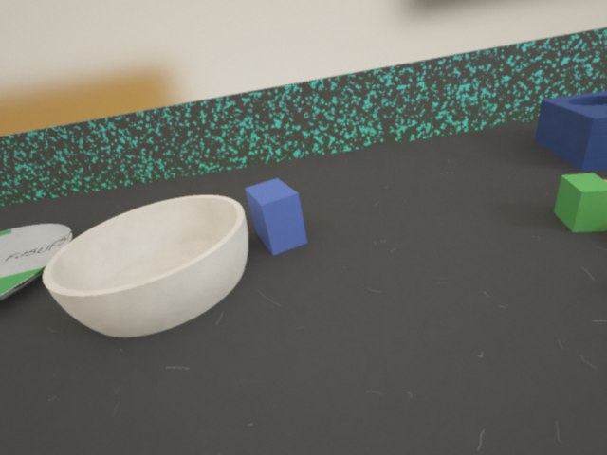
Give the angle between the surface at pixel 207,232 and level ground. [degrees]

69

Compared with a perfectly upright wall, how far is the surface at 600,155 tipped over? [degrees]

0

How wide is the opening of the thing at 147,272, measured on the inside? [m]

0.135

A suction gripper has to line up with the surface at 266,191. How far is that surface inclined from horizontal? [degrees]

0

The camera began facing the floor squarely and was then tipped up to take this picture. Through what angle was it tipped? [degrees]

63

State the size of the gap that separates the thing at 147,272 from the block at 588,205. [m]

0.238

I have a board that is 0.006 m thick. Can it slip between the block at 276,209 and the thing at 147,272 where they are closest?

Yes

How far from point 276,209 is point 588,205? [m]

0.222

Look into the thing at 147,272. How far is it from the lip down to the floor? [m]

0.041

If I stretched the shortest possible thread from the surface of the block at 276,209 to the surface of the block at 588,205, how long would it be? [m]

0.199

